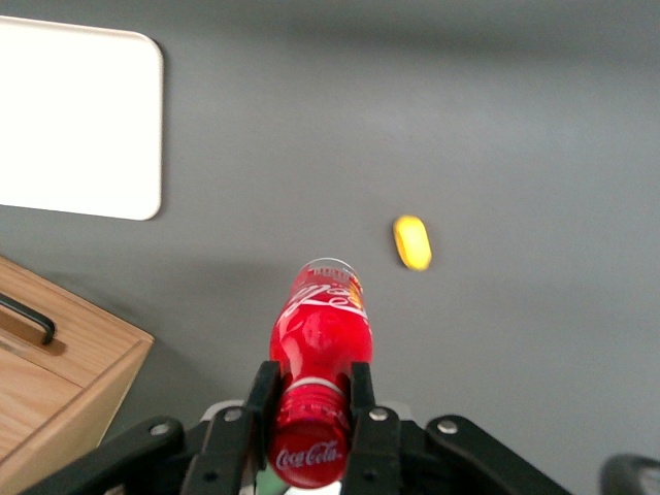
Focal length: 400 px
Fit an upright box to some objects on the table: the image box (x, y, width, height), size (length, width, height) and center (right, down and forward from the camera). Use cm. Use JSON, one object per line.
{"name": "yellow oblong object", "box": [393, 216, 39, 55], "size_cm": [8.1, 4.6, 4.6], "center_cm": [12.4, -0.8, 60.3]}

